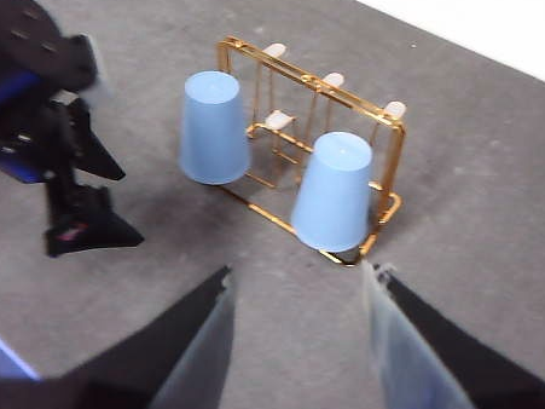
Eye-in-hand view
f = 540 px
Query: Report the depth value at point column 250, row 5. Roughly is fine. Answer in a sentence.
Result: I'd say 93 centimeters.
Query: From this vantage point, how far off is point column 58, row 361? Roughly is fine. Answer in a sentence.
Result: Point column 58, row 361 sits about 53 centimeters away.
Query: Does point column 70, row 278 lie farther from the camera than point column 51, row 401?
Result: Yes.
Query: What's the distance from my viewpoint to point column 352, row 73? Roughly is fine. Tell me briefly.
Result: Around 82 centimeters.
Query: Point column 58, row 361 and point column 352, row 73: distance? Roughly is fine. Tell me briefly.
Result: Roughly 55 centimeters.
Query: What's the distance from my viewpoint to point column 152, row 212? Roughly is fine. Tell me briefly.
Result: Close to 64 centimeters.
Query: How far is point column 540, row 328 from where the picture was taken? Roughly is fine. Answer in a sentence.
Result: I'd say 56 centimeters.
